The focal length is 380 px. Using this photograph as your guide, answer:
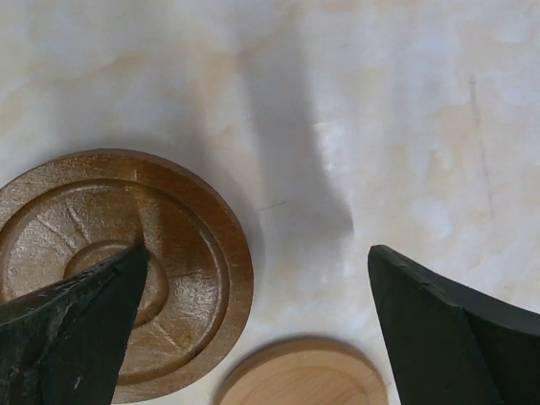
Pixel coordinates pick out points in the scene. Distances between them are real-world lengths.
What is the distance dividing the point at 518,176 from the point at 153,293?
16.8 centimetres

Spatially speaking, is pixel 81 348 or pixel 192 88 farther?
pixel 192 88

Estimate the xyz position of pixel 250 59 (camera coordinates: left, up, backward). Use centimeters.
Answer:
(0.7, 5.3, -13.8)

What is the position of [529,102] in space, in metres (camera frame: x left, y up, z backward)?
(-0.112, 0.043, -0.160)

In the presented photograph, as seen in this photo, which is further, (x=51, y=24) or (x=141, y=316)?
(x=141, y=316)

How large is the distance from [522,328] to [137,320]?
13.5 cm

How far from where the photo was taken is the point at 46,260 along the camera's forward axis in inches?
5.59

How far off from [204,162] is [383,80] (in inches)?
3.06

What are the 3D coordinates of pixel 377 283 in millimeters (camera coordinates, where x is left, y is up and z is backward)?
(-39, -30, -137)

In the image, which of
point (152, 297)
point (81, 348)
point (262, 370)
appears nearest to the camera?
point (81, 348)

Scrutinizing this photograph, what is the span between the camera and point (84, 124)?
0.448 ft

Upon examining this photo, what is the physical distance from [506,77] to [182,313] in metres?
0.17

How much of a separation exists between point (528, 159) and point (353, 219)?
85 millimetres

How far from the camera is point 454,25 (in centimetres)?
14.6

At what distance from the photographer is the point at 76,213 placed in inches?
5.45

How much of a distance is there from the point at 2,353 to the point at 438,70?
0.16 m

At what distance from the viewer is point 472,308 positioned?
0.08 meters

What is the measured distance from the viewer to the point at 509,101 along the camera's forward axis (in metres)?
0.16

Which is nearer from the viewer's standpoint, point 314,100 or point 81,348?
point 81,348

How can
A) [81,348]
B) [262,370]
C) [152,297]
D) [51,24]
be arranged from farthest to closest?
1. [262,370]
2. [152,297]
3. [51,24]
4. [81,348]

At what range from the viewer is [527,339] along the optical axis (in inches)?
2.39

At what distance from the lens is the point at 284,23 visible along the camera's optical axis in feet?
0.45

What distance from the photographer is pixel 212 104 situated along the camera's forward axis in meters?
0.14
